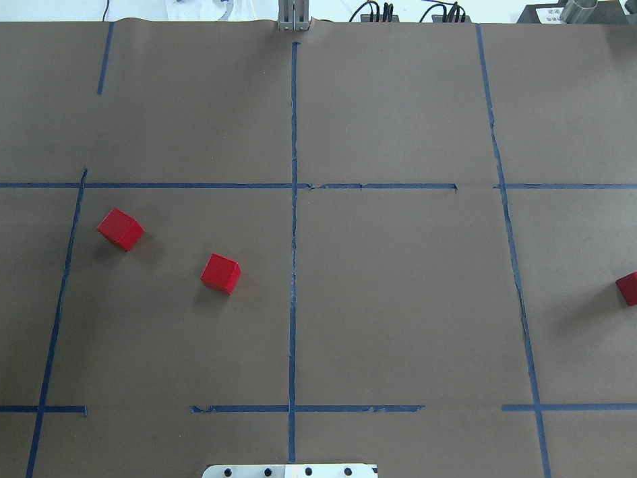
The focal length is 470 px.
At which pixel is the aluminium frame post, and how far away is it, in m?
(293, 15), 0.994 m
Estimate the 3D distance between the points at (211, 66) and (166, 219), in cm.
35.6
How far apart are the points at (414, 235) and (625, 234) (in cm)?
38.7
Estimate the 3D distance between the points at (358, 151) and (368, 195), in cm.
9.7
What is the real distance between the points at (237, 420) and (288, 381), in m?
0.100
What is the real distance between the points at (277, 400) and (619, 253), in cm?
66.5
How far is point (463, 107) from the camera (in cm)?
96.8
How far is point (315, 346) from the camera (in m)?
0.790
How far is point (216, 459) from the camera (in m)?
0.729
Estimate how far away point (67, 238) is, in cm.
85.6
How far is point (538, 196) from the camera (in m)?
0.893
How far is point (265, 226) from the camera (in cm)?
86.5
